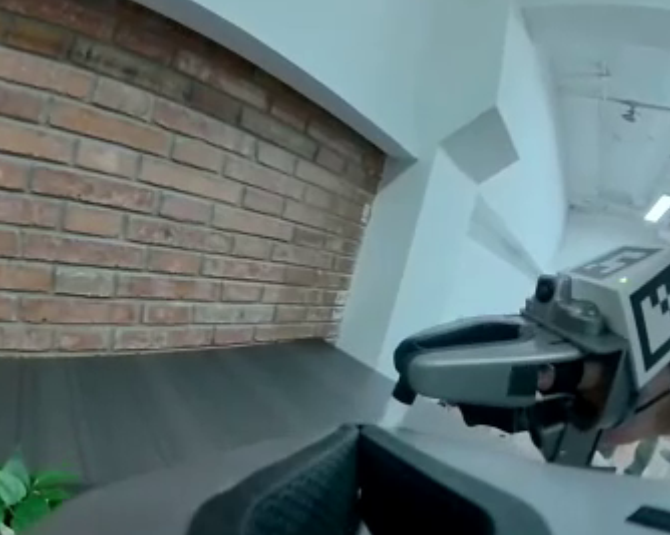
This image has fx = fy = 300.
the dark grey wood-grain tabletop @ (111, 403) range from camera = 0.42 meters.
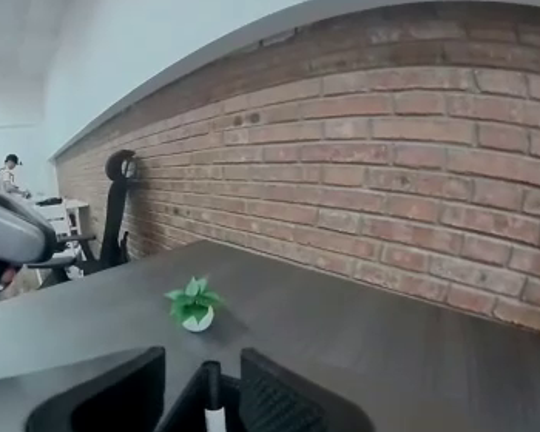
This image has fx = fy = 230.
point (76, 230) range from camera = 1.92 meters.
